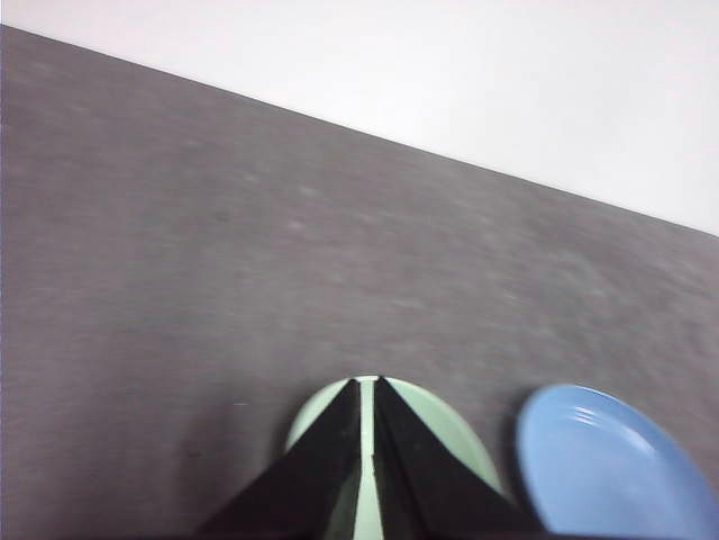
> How far ahead of your fingertips is the plate @ (608,460), counting only the way the gripper faces, in centimetres?
26.0
> Test item: indicate whether the plate @ (608,460) is located left or right of the gripper.
right
> Along the hand's up/down axis, how far is the plate @ (608,460) from the gripper's pointing line, in centimetres?
down: 24.4
